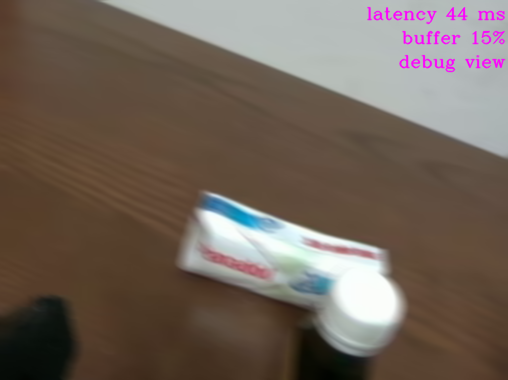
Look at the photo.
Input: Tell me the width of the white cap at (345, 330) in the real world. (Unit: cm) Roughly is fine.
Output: around 3 cm
